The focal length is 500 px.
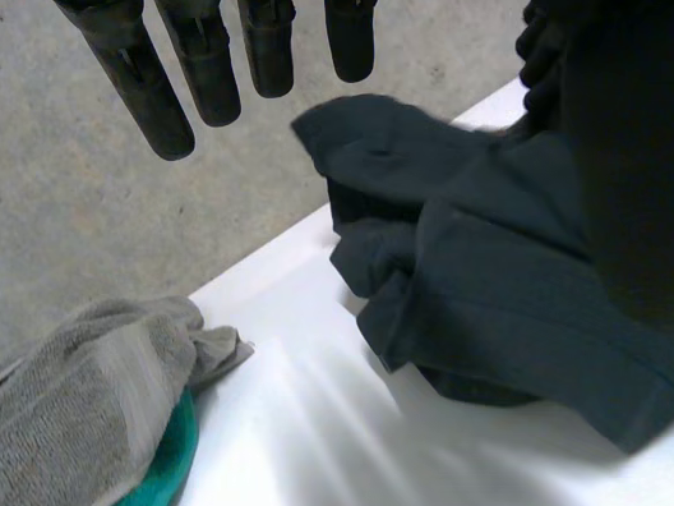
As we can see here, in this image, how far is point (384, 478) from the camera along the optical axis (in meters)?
0.237

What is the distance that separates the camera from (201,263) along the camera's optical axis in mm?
689

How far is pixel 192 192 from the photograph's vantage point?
66.8 cm

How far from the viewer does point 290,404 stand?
328 millimetres

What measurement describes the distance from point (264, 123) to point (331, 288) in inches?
12.63

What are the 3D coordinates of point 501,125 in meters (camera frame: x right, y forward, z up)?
(0.200, 0.600, 0.155)

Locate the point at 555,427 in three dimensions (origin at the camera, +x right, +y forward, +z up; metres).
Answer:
(0.097, 0.217, -0.078)

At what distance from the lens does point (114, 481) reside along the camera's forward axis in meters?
0.276

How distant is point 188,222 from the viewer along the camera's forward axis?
26.50 inches

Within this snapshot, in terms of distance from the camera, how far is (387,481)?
0.770ft

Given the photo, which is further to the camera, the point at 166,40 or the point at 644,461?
the point at 166,40

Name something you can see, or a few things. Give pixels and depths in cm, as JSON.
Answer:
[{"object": "teal cloth", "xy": [147, 488], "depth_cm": 29.4}]

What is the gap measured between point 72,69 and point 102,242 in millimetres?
205

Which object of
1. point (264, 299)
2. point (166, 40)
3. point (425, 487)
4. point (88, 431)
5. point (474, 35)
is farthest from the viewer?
point (474, 35)

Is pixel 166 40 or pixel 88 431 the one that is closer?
pixel 88 431

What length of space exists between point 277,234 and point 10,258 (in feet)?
1.060

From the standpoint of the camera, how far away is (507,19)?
77.0cm

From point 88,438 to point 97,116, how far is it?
451mm
